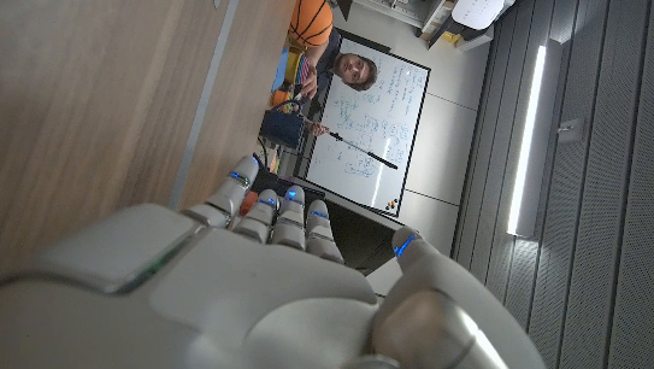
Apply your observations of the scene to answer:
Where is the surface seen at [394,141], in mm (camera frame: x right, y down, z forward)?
(548, -317, 2105)

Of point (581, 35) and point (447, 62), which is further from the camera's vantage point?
point (447, 62)

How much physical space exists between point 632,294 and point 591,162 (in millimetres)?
612

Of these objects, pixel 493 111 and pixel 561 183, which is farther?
pixel 493 111

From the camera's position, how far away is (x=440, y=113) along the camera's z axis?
94.62 inches

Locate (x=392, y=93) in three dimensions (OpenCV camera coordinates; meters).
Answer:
(0.530, -0.676, 2.109)

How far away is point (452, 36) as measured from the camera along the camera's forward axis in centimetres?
240.5

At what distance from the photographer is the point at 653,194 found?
104.1cm

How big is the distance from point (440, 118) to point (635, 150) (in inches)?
54.28

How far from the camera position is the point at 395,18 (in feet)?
7.919

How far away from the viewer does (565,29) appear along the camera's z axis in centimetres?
165.0

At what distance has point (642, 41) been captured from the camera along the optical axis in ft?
3.930

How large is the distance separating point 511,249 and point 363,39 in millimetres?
1788

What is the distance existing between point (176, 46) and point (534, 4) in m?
2.763

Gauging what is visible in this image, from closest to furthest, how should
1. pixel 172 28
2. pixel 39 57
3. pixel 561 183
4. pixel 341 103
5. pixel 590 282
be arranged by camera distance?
pixel 39 57 → pixel 172 28 → pixel 590 282 → pixel 561 183 → pixel 341 103

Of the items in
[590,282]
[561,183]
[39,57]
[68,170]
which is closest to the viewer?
[39,57]

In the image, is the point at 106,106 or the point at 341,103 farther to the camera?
the point at 341,103

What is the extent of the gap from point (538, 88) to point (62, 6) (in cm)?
212.9

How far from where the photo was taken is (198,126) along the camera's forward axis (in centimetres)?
26.2

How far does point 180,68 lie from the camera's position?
0.208 meters

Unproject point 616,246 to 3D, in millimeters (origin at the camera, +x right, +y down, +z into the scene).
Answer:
(1316, 261, 1134)

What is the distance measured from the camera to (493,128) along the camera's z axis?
2.157 m

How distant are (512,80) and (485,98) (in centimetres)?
30.5
